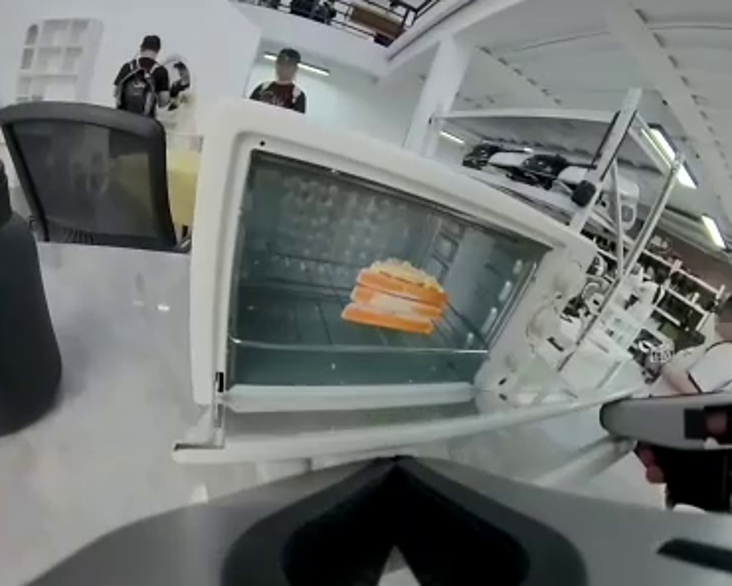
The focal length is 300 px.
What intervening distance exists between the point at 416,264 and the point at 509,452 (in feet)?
0.854

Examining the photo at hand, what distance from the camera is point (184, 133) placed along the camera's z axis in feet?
9.180

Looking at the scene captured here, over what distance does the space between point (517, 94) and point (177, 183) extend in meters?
4.096

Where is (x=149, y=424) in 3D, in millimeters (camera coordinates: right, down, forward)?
(-204, 119, 232)

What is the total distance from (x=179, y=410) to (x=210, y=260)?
170mm

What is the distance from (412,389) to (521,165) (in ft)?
5.371

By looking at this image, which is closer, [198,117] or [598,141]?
[598,141]

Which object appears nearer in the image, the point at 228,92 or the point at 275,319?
the point at 275,319

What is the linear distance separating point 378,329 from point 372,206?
143mm

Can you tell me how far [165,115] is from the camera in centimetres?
262.1

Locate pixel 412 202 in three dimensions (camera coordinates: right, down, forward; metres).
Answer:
(0.042, -0.084, 0.270)

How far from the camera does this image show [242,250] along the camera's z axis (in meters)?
0.231

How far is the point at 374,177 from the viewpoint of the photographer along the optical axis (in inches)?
7.98

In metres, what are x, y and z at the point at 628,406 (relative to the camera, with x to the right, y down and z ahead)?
(0.174, 0.074, 0.148)

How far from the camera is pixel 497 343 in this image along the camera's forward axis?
359 millimetres

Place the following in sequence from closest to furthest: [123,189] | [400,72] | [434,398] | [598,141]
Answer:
[434,398], [123,189], [598,141], [400,72]

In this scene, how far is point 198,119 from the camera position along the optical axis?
2.828 metres

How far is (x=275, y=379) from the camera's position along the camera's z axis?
29.7 cm

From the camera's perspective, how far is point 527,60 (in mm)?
2460

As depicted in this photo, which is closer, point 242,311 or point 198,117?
point 242,311

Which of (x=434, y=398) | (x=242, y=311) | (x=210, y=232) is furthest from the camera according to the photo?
(x=434, y=398)

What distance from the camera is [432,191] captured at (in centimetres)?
21.8

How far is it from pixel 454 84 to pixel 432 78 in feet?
0.703
